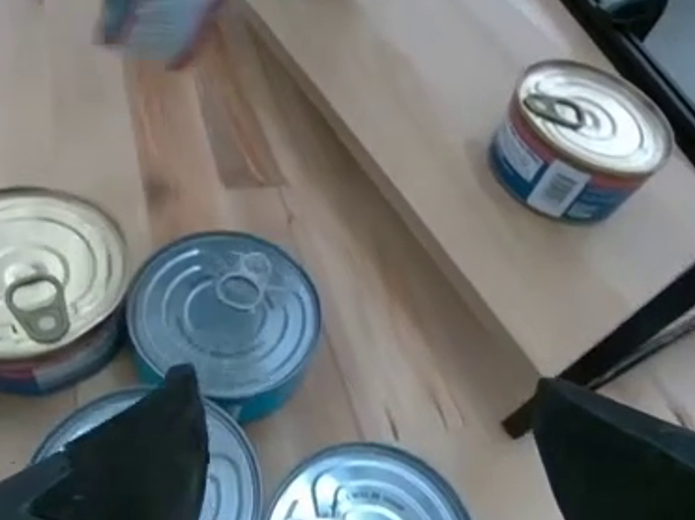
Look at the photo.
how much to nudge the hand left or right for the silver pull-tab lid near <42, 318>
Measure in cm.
12.2 cm left

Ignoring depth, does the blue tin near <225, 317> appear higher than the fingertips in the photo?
yes

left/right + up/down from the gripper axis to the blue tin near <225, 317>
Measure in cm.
5.4 cm left, then 4.7 cm down

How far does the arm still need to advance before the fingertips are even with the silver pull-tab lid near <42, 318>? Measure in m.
0.124 m

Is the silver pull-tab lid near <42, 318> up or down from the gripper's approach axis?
down

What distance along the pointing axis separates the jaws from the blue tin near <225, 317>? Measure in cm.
15.2 cm

